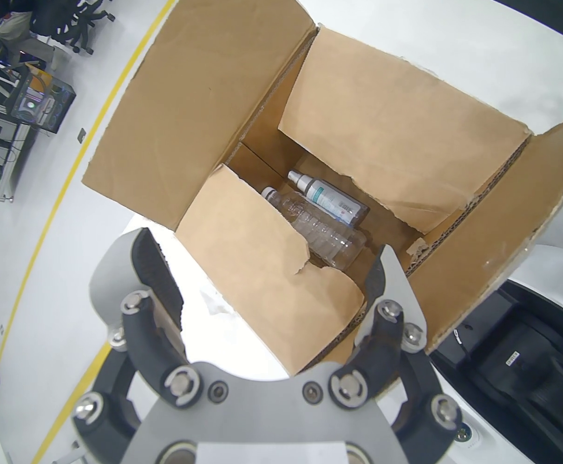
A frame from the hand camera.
Between the spot at (173, 82) and the spray bottle at (330, 200), the one more in the foreground is the spot at (173, 82).
The spot at (38, 243) appears at a camera distance of 184.2 cm.
Checking the spot at (102, 190) against the spot at (382, 18), the one with less depth is the spot at (102, 190).
In camera coordinates, the spot at (433, 57) has a depth of 34.4 cm.
From the viewpoint of this photo, the spot at (280, 103) is 28.5 cm away.
